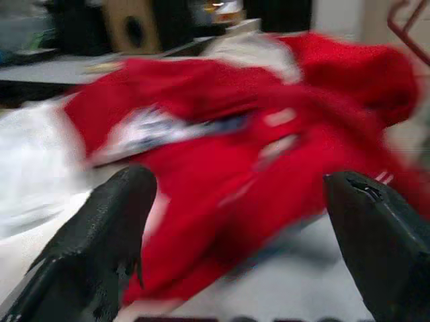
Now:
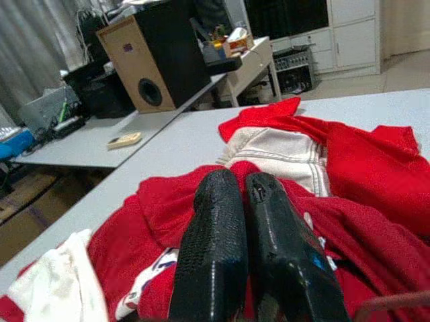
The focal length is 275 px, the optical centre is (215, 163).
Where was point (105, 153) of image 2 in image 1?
[76, 76]
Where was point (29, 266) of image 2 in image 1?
out of view
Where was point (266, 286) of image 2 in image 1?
on the gripper
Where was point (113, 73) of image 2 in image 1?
[96, 6]
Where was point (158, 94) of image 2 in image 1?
[142, 36]
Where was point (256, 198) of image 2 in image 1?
on the gripper
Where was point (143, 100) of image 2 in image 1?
[125, 40]
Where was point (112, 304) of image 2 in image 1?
[83, 145]
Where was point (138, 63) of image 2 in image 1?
out of view
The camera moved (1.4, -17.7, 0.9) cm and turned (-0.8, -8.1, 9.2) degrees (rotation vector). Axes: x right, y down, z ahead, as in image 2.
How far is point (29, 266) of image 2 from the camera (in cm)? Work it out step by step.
Match in image 1: out of view, so can't triangulate
Estimated depth ≈ 45.6 cm
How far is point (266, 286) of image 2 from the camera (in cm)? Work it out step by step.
Match in image 1: it moves with the camera, so can't triangulate
Estimated depth ≈ 6.0 cm
